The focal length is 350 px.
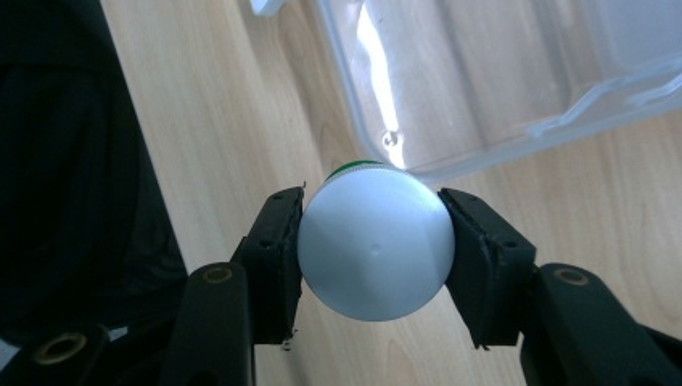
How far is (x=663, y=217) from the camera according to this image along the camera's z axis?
0.276 meters

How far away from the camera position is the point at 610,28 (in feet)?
0.898

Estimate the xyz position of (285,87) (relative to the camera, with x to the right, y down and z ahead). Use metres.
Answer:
(-0.042, -0.081, 0.268)

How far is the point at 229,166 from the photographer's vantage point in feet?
0.880

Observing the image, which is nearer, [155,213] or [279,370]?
[279,370]

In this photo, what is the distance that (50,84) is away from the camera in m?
0.299

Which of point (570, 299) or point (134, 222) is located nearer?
point (570, 299)

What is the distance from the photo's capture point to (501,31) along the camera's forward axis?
0.271m

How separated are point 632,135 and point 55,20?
50.5 centimetres

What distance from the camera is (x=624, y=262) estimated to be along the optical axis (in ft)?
0.904

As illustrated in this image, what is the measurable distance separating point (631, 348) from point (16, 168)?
0.391 metres

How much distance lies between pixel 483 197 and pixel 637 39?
0.175 metres

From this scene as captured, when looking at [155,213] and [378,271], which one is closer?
[378,271]

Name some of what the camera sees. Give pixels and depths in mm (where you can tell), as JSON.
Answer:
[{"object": "wooden worktop", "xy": [234, 105], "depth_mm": 268}, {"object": "clear plastic container", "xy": [517, 82]}, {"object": "white-capped bottle", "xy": [373, 242], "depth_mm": 84}]

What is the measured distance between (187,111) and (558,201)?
298mm

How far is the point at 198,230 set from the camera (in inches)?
10.57

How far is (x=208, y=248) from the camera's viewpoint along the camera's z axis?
0.882 ft

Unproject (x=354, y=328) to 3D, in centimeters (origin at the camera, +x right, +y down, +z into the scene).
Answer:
(1.1, 10.6, 27.0)
